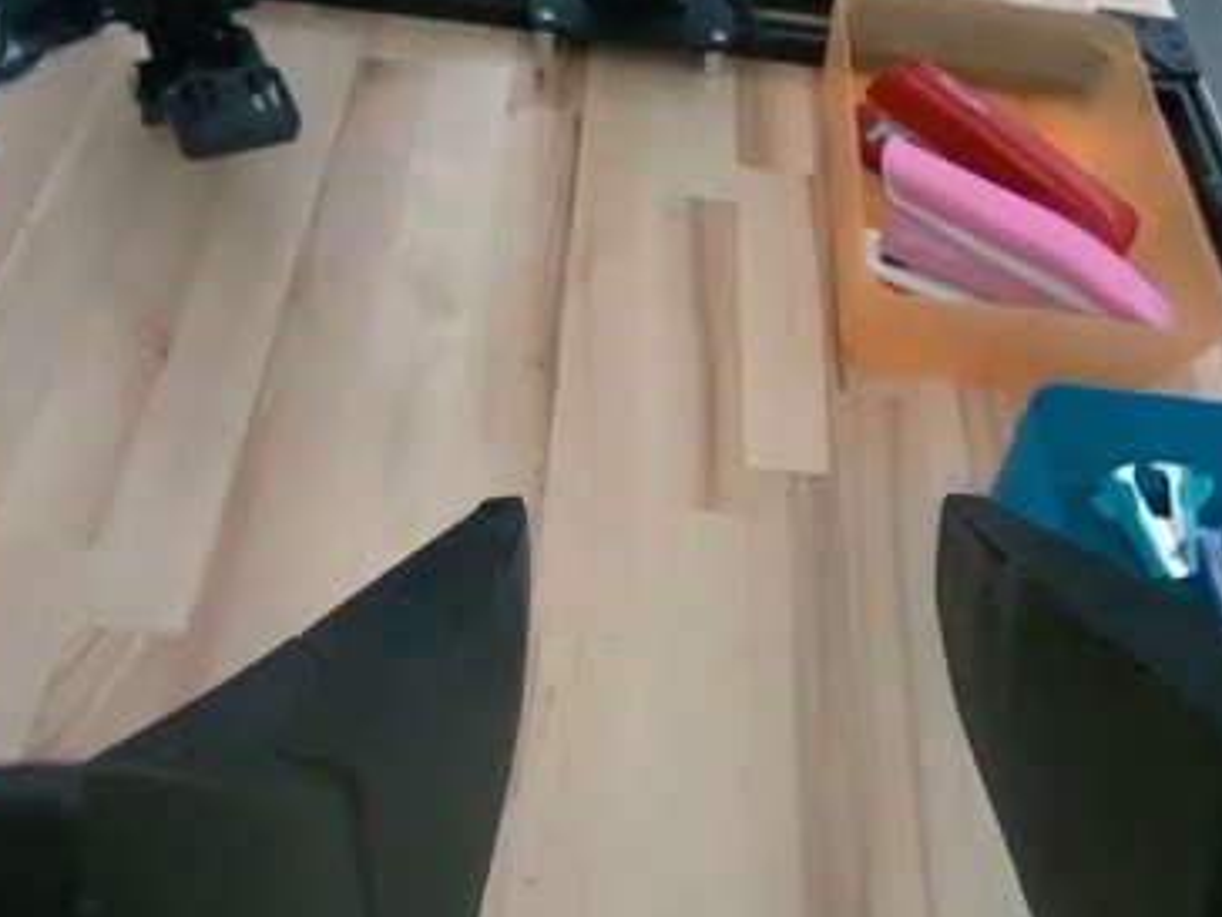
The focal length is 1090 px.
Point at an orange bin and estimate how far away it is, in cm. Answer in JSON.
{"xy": [1049, 62], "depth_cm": 68.9}
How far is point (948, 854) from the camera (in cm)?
42.6
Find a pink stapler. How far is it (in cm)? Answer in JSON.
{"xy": [968, 233], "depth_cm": 54.9}
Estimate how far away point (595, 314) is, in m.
0.566
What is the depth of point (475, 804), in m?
0.082
